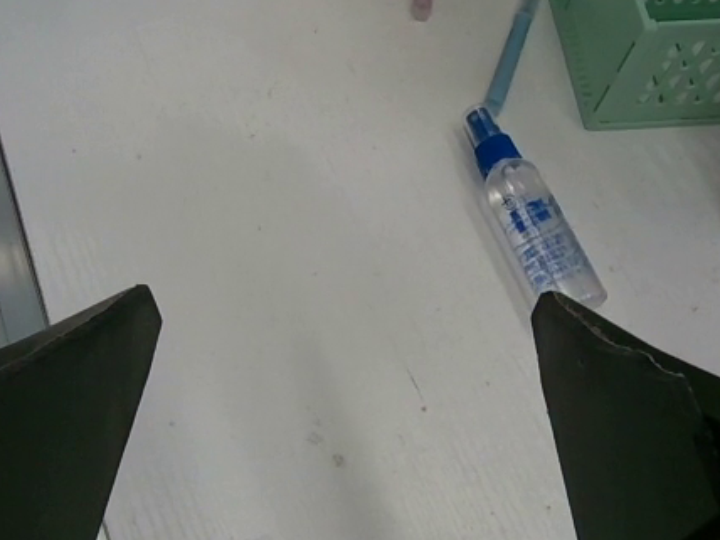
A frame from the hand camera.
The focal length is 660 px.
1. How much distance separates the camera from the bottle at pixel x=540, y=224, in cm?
34.2
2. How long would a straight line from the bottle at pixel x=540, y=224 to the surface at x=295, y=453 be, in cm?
16.8
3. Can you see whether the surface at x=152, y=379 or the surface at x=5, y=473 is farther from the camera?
surface at x=152, y=379
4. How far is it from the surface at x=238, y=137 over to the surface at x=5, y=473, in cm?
31.3
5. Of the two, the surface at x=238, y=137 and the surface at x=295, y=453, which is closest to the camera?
surface at x=295, y=453
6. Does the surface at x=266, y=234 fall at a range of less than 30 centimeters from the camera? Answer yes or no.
No.
